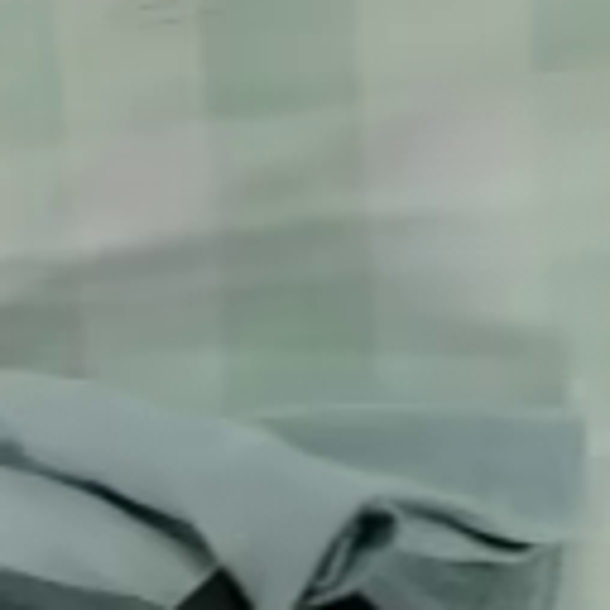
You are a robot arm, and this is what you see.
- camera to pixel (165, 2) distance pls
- Depth: 0.274 m.
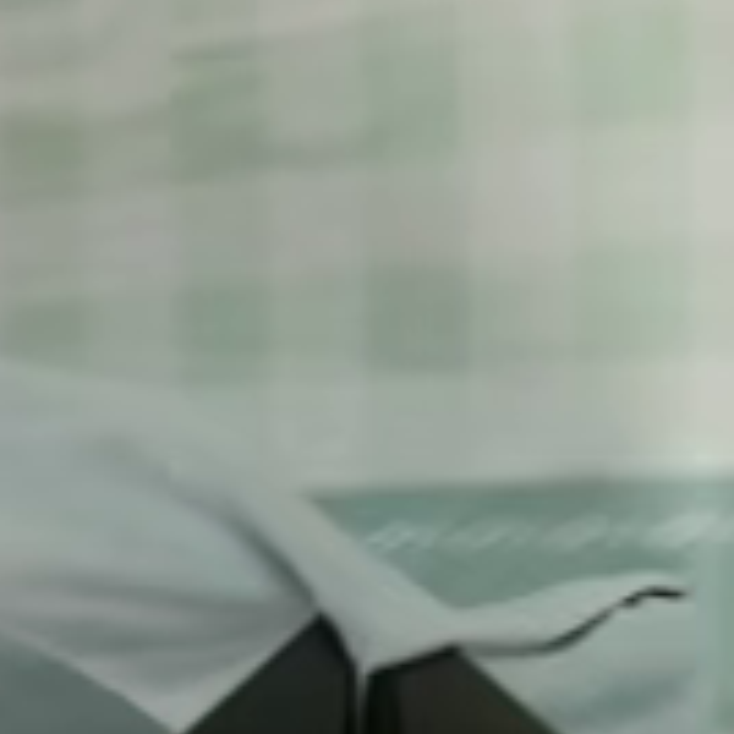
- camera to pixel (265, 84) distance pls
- Depth: 0.489 m.
